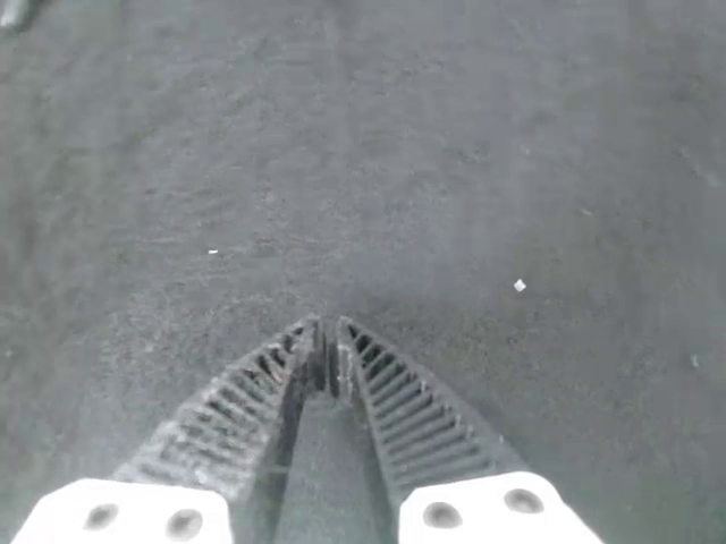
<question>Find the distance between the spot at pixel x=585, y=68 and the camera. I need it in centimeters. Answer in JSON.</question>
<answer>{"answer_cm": 14.1}</answer>
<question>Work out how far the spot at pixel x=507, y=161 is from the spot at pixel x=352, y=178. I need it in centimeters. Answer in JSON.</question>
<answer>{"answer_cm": 4.2}</answer>
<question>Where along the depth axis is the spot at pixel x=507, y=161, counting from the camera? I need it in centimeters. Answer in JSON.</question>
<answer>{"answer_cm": 13.9}</answer>
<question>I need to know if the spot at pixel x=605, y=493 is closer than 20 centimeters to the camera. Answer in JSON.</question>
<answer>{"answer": true}</answer>
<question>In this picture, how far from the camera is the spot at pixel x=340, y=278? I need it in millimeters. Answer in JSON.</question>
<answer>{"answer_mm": 137}</answer>
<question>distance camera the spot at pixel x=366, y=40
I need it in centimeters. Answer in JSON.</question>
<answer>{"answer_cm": 14.1}</answer>
